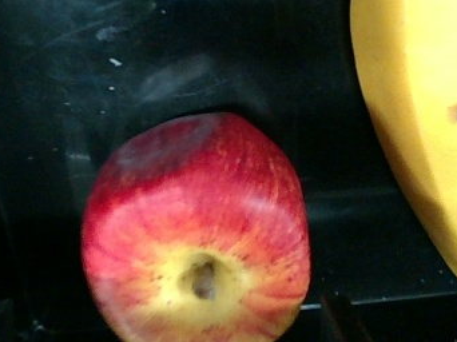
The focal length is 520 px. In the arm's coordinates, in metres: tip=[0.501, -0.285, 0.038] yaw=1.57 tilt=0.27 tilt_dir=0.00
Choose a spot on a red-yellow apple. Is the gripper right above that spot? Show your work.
Red-yellow apple: at (197, 241)
Where the gripper would land: (171, 308)
Offset right in the picture: about 0.010 m
Offset up in the picture: about 0.037 m
Picture right, in the arm's axes = (cos(yaw), sin(yaw)) = (cos(1.57), sin(1.57)) = (0.001, 1.000)
Picture up, in the arm's axes = (-sin(yaw), cos(yaw)) = (-1.000, 0.001)
Move = offset right * picture right + offset up * picture up = 0.010 * (0.001, 1.000) + 0.037 * (-1.000, 0.001) = (-0.037, 0.010) m
Goal = tip + move = (0.501, -0.285) + (-0.037, 0.010) = (0.464, -0.275) m
Distance to move = sqrt((-0.037)^2 + 0.010^2) = 0.038 m
Lined up (within 0.02 m)? 0.038 >= 0.02, so no
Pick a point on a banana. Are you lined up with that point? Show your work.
Banana: at (448, 54)
Where the gripper would land: (171, 308)
Offset right in the picture: about 0.082 m
Offset up in the picture: about 0.078 m
Picture right, in the arm's axes = (cos(yaw), sin(yaw)) = (cos(1.57), sin(1.57)) = (0.001, 1.000)
Picture up, in the arm's axes = (-sin(yaw), cos(yaw)) = (-1.000, 0.001)
Move = offset right * picture right + offset up * picture up = 0.082 * (0.001, 1.000) + 0.078 * (-1.000, 0.001) = (-0.078, 0.082) m
Goal = tip + move = (0.501, -0.285) + (-0.078, 0.082) = (0.423, -0.203) m
Distance to move = sqrt((-0.078)^2 + 0.082^2) = 0.113 m
Lined up (within 0.02 m)? 0.113 >= 0.02, so no
